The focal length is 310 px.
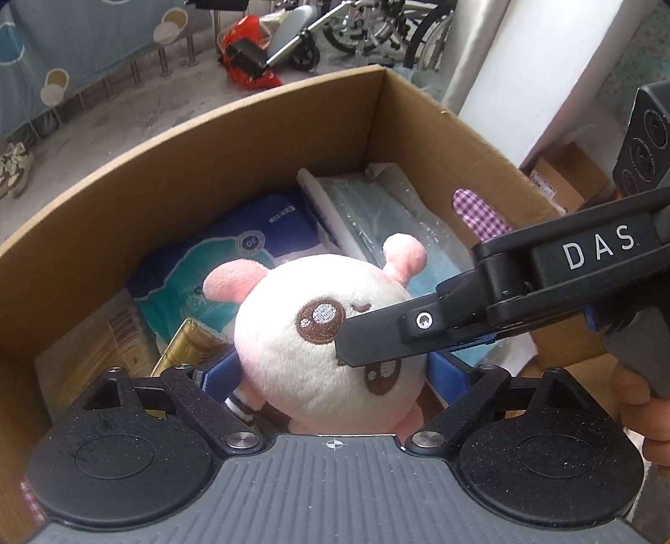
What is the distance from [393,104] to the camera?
0.21 m

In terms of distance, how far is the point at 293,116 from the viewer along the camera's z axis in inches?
7.21

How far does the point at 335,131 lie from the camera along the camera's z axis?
0.716 feet

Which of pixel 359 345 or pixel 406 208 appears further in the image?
pixel 406 208

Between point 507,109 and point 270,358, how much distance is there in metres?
0.95

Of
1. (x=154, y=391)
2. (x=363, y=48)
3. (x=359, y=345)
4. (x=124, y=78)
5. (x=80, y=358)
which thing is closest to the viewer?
(x=154, y=391)

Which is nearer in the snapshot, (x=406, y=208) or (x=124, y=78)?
(x=406, y=208)

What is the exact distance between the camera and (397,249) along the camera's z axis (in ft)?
0.56

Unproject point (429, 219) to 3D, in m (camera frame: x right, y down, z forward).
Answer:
(0.073, -0.046, 0.240)

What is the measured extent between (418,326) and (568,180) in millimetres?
1011

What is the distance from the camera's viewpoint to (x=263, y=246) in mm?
194

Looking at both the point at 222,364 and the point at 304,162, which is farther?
the point at 304,162

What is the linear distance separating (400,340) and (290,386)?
48 mm

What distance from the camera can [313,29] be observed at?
2.167ft

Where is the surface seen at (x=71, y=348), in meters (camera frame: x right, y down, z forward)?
(-0.190, 0.051, 0.161)

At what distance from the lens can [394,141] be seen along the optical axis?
0.23m

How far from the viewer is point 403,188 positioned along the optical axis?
245mm

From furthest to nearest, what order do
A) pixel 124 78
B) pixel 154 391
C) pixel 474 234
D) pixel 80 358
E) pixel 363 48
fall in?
pixel 124 78 > pixel 363 48 > pixel 474 234 > pixel 80 358 > pixel 154 391

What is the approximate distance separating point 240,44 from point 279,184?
782mm

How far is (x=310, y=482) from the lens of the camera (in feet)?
0.16

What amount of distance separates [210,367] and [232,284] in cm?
4.9

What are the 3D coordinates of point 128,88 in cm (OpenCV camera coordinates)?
(-94.9, -85.3, 100.2)

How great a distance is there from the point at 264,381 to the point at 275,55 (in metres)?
0.86
